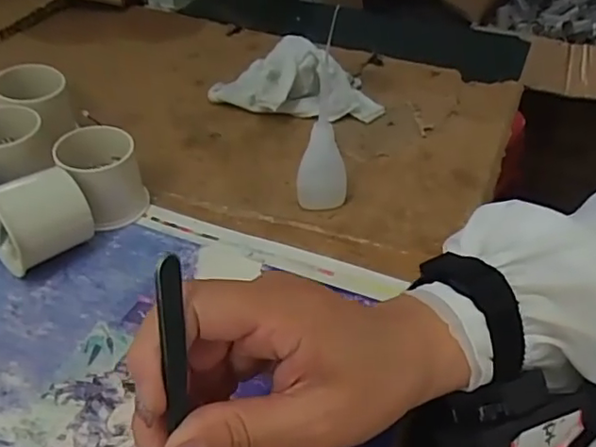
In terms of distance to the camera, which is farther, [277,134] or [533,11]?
[533,11]

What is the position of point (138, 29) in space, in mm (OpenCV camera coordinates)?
(-174, -211, 641)

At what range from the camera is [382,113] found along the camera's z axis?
20.33 inches

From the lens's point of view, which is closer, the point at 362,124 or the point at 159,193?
the point at 159,193

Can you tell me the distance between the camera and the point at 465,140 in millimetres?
492

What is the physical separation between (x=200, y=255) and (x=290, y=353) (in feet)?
0.632

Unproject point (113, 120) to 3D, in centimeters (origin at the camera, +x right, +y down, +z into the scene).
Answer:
(-15.4, -8.6, 48.8)

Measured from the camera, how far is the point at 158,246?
1.272 feet

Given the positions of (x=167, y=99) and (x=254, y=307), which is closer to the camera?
(x=254, y=307)

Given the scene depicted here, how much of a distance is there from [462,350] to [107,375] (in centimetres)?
18.8

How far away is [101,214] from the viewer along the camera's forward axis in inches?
15.32

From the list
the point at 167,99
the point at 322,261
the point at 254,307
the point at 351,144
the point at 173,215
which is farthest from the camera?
the point at 167,99

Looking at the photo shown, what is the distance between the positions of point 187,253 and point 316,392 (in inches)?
7.84

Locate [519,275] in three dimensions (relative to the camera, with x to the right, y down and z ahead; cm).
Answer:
(10.9, 2.6, 28.3)

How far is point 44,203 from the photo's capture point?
34.5cm

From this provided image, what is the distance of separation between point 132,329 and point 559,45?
1.175m

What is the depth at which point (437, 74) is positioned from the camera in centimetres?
57.9

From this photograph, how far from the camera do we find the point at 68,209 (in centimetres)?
35.2

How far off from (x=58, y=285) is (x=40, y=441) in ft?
0.343

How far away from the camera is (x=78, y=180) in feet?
1.204

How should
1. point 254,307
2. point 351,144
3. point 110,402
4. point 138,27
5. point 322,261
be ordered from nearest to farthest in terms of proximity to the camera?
point 254,307 < point 110,402 < point 322,261 < point 351,144 < point 138,27

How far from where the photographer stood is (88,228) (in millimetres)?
370

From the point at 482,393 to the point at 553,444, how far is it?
4.2 cm
